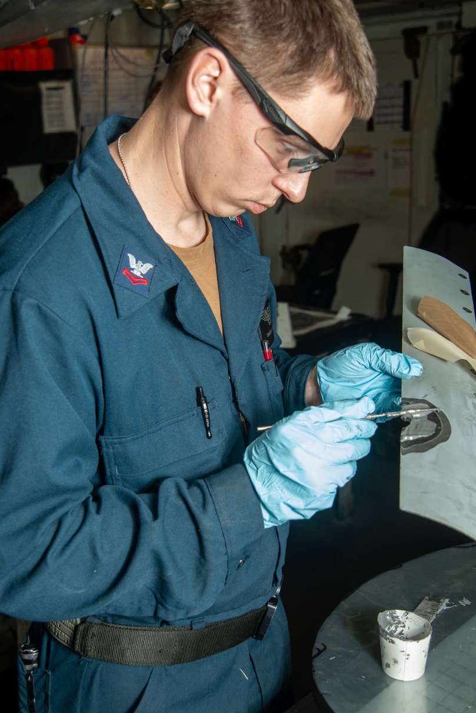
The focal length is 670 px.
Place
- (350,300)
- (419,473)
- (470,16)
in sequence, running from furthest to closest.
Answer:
1. (350,300)
2. (470,16)
3. (419,473)

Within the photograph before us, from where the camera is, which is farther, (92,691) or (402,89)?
(402,89)

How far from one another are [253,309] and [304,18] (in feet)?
1.49

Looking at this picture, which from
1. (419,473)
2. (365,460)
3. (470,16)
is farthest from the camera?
(470,16)

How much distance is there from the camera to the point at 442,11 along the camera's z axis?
439cm

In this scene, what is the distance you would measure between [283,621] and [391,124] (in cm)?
444

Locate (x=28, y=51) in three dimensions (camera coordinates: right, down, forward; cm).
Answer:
(-124, -181, 396)

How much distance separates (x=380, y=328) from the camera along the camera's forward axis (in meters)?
4.02

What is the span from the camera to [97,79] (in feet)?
15.1

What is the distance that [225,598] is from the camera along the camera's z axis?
978mm

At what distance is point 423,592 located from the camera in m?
1.22

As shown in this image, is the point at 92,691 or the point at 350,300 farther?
the point at 350,300

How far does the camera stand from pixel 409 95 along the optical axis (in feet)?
15.7

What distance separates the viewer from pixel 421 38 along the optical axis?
15.1 ft

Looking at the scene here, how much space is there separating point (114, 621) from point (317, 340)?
2077 mm

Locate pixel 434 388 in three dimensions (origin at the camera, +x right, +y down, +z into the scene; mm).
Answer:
(311, 50, 1065)

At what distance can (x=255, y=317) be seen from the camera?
1113 millimetres

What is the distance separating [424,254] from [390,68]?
13.1 feet

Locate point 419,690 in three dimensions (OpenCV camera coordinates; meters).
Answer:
(0.27, 0.49, 0.99)

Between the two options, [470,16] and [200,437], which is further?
[470,16]

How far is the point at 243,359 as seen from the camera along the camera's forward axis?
1047mm

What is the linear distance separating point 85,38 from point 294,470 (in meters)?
4.18

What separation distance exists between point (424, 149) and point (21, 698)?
14.9 feet
